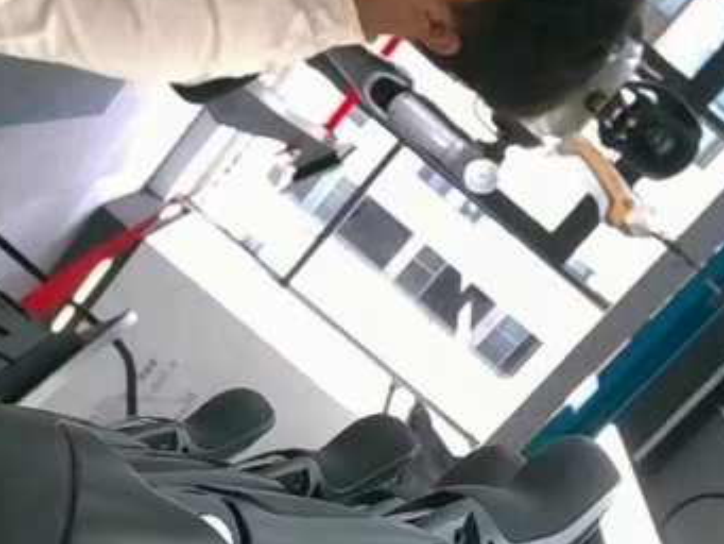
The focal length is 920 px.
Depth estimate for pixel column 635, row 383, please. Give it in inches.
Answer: Around 171.2 in
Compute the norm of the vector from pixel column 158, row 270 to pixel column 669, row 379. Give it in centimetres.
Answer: Around 301.8 cm
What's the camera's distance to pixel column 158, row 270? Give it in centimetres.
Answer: Around 560.4 cm
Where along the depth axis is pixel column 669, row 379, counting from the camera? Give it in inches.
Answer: Around 173.2 in
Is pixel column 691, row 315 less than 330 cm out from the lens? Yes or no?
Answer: No
